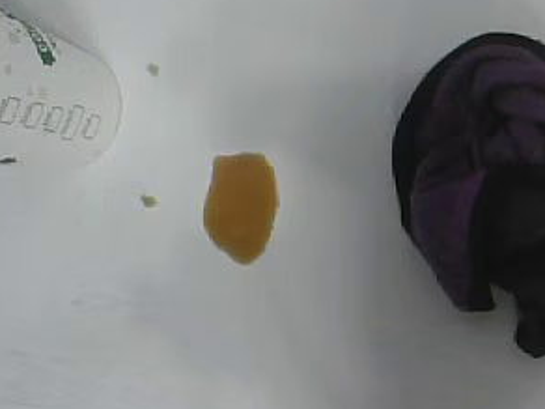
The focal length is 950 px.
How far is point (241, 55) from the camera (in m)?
0.428
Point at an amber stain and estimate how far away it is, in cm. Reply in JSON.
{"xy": [243, 193], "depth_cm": 41.6}
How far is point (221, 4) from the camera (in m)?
0.437
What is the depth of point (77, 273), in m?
0.468
